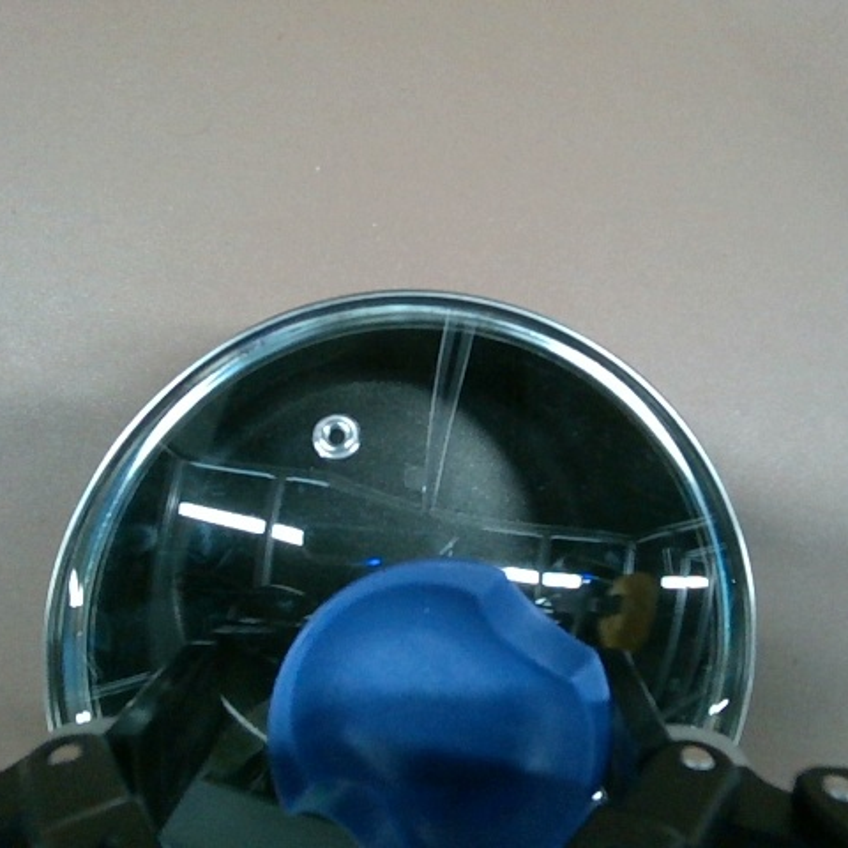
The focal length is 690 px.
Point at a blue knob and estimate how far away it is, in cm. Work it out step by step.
Location: (440, 709)
Endpoints: (271, 704), (612, 704)
Size in pixels = 612 - 271 = 341 px
True size ≈ 6.2 cm
Depth = focal length · true size / size in pixels = 690 · 6.2 / 341 = 12.5 cm
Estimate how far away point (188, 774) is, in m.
0.134
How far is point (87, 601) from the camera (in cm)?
15.9
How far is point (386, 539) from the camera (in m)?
0.219
